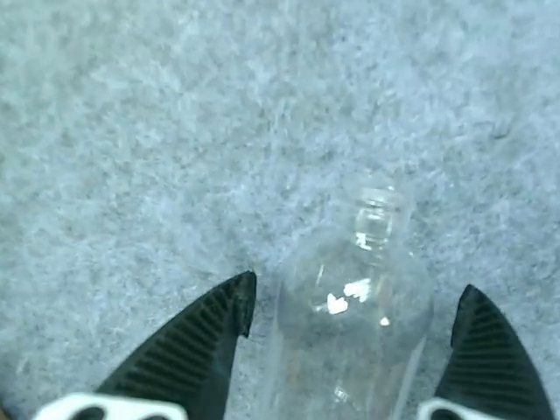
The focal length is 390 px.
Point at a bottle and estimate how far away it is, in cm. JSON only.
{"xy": [353, 319], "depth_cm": 12.6}
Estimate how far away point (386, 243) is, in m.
0.124
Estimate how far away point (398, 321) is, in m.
0.130
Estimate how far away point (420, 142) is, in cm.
11.4
